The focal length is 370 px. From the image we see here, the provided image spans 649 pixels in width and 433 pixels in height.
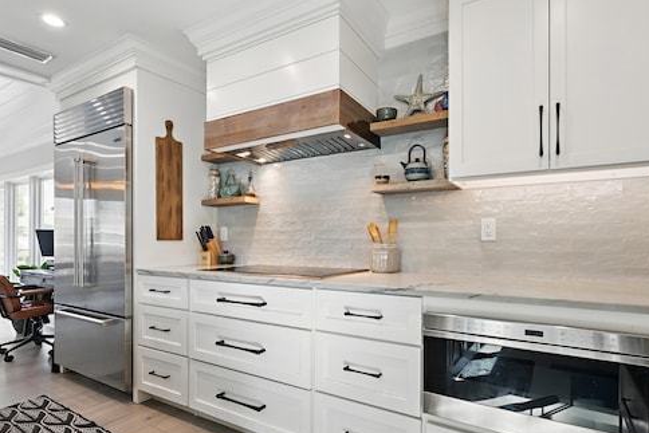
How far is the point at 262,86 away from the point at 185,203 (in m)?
1.17

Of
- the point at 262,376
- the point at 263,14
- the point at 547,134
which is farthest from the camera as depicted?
the point at 263,14

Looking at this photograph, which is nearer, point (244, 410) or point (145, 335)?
point (244, 410)

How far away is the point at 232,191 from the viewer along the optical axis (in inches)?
119

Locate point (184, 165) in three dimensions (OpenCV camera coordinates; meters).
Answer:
(-1.04, -0.37, 2.99)

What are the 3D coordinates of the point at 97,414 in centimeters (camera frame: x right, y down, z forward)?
(-143, 127, 246)

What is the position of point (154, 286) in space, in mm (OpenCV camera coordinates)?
(-1086, 463, 2526)

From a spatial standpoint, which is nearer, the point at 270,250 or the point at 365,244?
the point at 365,244

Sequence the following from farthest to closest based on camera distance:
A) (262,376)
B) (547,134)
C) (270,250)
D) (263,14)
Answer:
(270,250) > (263,14) > (262,376) > (547,134)

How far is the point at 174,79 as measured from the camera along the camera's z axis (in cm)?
298

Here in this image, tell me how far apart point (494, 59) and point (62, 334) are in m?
3.61

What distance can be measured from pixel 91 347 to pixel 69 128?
1.71 meters

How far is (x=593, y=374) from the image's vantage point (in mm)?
1097

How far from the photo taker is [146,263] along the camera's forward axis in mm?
2734

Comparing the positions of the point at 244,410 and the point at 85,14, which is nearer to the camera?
the point at 244,410

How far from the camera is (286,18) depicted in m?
2.19

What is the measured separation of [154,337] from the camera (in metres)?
2.50

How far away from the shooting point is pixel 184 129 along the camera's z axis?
3.03m

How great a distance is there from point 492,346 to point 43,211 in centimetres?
639

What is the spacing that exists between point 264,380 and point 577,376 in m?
1.42

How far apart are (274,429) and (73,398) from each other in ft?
5.71

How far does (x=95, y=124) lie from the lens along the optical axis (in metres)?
2.96

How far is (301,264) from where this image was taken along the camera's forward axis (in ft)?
8.74
